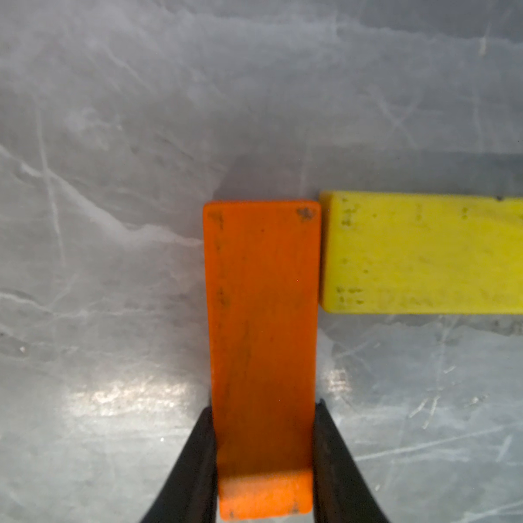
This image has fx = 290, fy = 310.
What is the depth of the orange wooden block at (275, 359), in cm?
7.7
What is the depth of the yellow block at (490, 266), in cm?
7.3
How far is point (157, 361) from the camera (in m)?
0.092
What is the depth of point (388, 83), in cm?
8.0
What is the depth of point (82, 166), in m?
0.079
